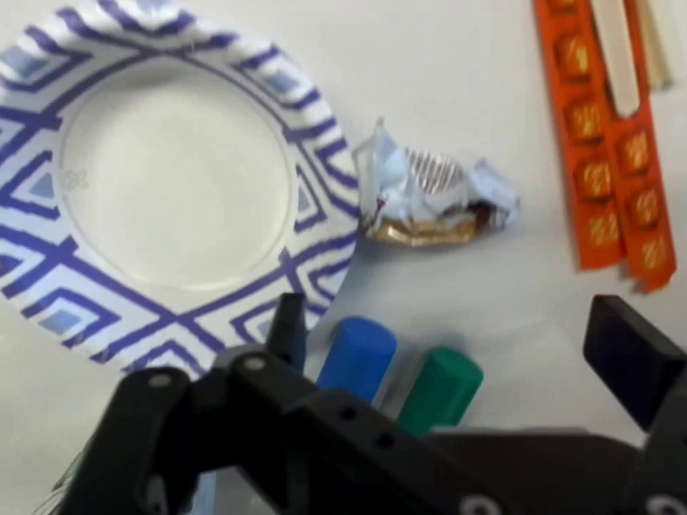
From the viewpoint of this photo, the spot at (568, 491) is 0.08 m away.
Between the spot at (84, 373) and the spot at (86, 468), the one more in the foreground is the spot at (86, 468).
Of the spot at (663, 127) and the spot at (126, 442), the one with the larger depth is the spot at (663, 127).
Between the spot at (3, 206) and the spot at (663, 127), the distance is 0.28 m.
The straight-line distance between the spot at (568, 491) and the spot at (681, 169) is 0.22 m.
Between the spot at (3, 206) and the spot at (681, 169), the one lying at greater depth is the spot at (681, 169).
